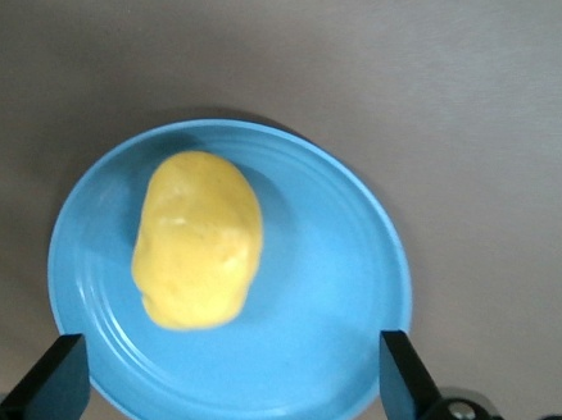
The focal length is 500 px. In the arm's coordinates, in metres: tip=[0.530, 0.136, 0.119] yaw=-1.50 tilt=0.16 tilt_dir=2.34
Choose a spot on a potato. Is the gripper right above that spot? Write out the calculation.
Potato: pixel (198, 241)
Going straight down, the gripper lands at: (263, 251)
Error right in the image: about -0.027 m
Error up in the image: about 0.011 m
Image right, in the arm's axes = (cos(yaw), sin(yaw)) = (cos(-1.50), sin(-1.50)) = (0.071, -0.997)
Image up, in the arm's axes = (-sin(yaw), cos(yaw)) = (0.997, 0.071)
Move = error right * image right + error up * image up = -0.027 * (0.071, -0.997) + 0.011 * (0.997, 0.071) = (0.009, 0.028) m
Goal = tip + move = (0.530, 0.136) + (0.009, 0.028) = (0.539, 0.164) m
Distance to move = sqrt(0.009^2 + 0.028^2) = 0.029 m
Lined up (within 0.02 m)? 0.029 >= 0.02, so no
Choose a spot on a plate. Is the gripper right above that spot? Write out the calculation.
Plate: pixel (340, 281)
Going straight down, the gripper lands at: (263, 251)
Error right in the image: about 0.039 m
Error up in the image: about -0.029 m
Image right, in the arm's axes = (cos(yaw), sin(yaw)) = (cos(-1.50), sin(-1.50)) = (0.071, -0.997)
Image up, in the arm's axes = (-sin(yaw), cos(yaw)) = (0.997, 0.071)
Move = error right * image right + error up * image up = 0.039 * (0.071, -0.997) + (-0.029) * (0.997, 0.071) = (-0.026, -0.041) m
Goal = tip + move = (0.530, 0.136) + (-0.026, -0.041) = (0.504, 0.095) m
Distance to move = sqrt((-0.026)^2 + (-0.041)^2) = 0.049 m
Lined up (within 0.02 m)? 0.049 >= 0.02, so no
